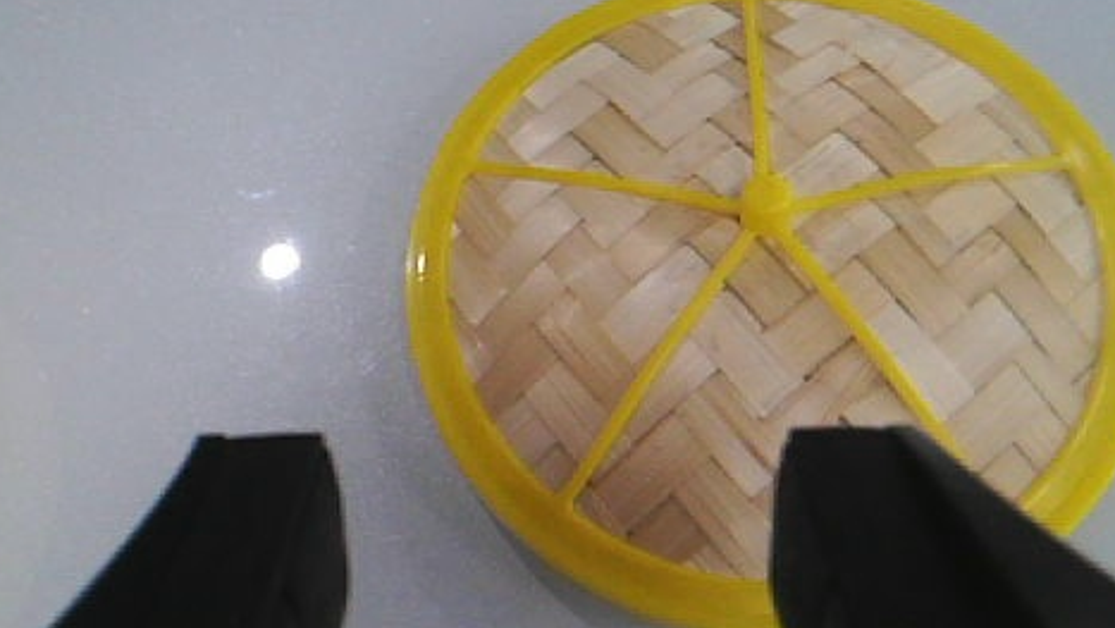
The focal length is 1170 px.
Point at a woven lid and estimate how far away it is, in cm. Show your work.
Location: (760, 204)
Edges: (440, 418), (1108, 160)
Size in the image = √((1108 − 440)² + (418 − 160)²) = 716 px
Real size ≈ 21.6 cm
Depth = focal length × real size ÷ size in the image = 1170 × 21.6 ÷ 716 = 35.3 cm
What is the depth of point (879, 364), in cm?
31.8
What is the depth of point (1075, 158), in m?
0.36
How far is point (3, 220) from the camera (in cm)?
41.5
